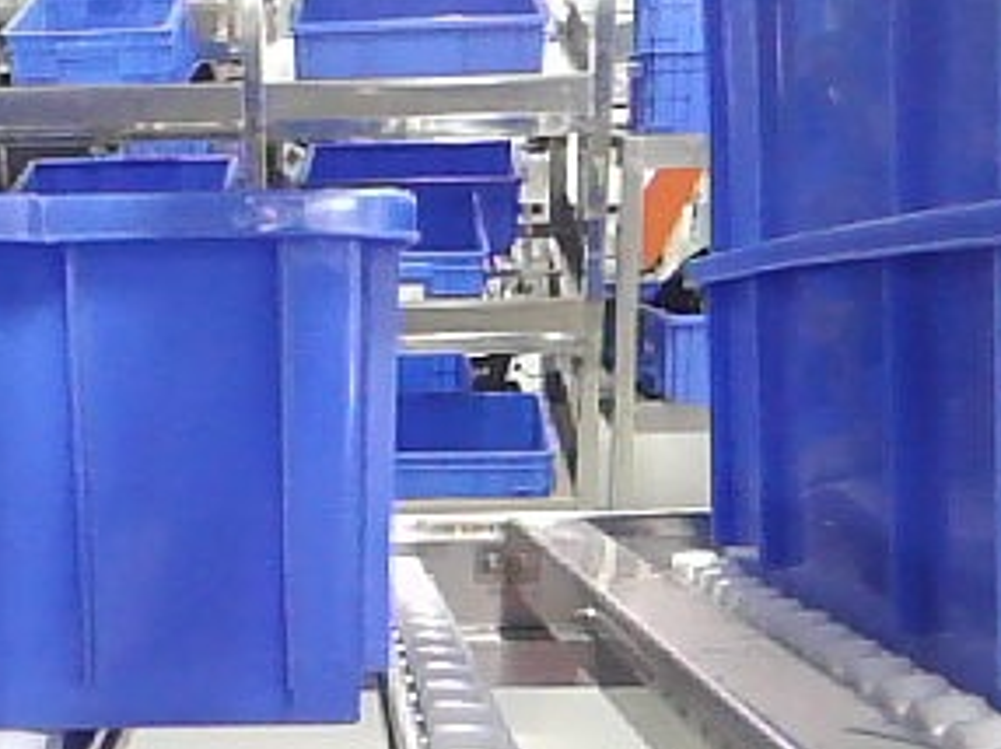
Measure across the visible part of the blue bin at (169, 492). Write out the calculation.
True size ~ 16.9 cm
Edges: (169, 197), (169, 722)
Size in pixels = 722 - 197 = 525 px
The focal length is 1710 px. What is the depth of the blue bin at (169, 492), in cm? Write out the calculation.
Distance = focal length * true size / size in pixels = 1710 * 16.9 / 525 = 55.0 cm
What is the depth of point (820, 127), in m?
0.734
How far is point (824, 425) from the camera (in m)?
0.762
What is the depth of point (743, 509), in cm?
88.5
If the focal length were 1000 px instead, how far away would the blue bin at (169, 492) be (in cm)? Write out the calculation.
Distance = focal length * true size / size in pixels = 1000 * 16.9 / 525 = 32.2 cm
